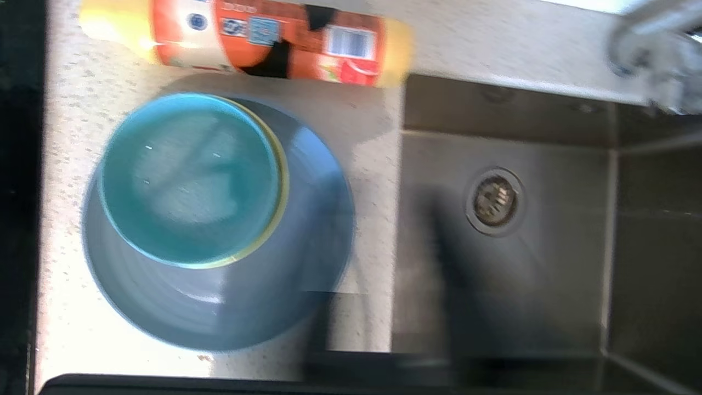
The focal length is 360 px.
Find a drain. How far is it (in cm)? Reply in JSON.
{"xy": [496, 201], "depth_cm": 62.2}
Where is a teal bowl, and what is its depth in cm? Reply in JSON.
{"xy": [227, 171], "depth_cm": 26.1}
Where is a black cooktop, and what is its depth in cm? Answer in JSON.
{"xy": [25, 36], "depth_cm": 26.0}
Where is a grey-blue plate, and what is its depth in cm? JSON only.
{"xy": [220, 309], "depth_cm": 29.6}
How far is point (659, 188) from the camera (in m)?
0.600
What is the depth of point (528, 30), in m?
0.379
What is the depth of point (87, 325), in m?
0.274
